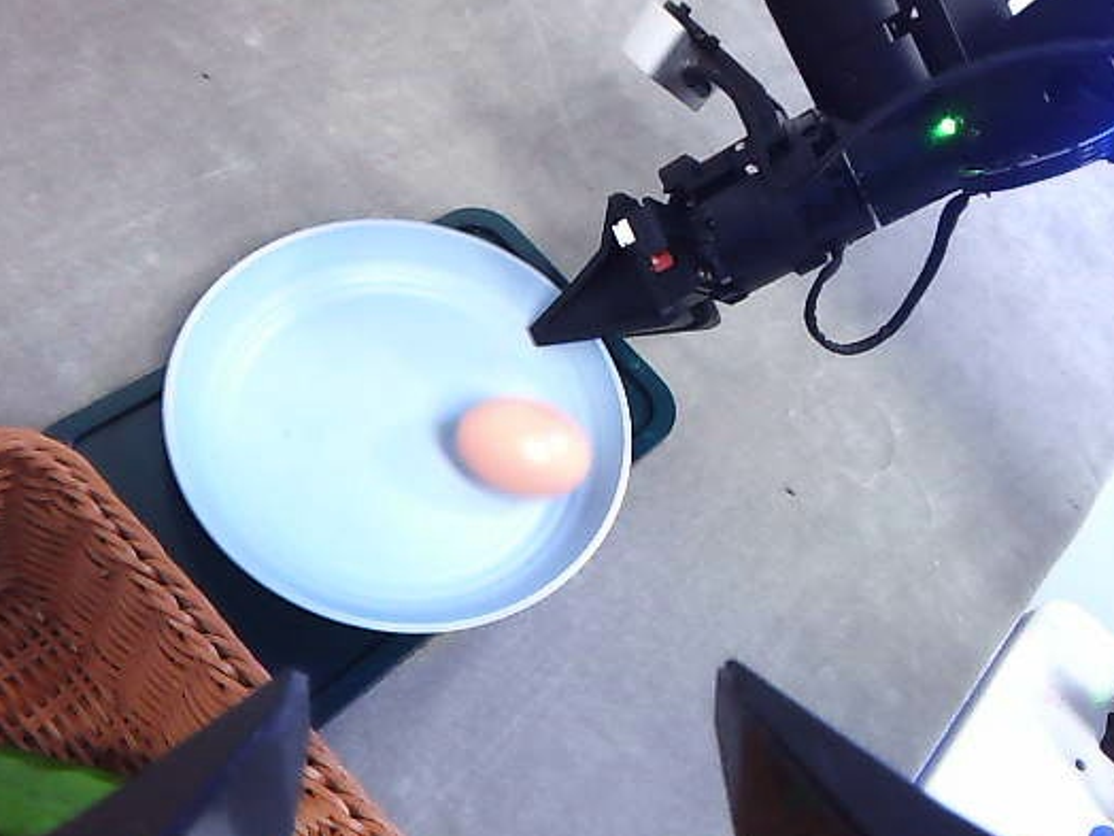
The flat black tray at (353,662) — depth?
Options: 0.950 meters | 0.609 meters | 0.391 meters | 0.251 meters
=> 0.391 meters
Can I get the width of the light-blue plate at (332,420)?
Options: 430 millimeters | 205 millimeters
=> 205 millimeters
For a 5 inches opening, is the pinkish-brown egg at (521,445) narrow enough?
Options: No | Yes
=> Yes
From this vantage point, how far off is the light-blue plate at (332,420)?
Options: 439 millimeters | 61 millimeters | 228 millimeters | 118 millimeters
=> 439 millimeters
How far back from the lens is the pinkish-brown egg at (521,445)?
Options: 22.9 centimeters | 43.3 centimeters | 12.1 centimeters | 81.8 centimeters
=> 43.3 centimeters
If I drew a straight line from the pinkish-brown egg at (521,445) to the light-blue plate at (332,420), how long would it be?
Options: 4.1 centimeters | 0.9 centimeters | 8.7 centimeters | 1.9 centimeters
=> 8.7 centimeters
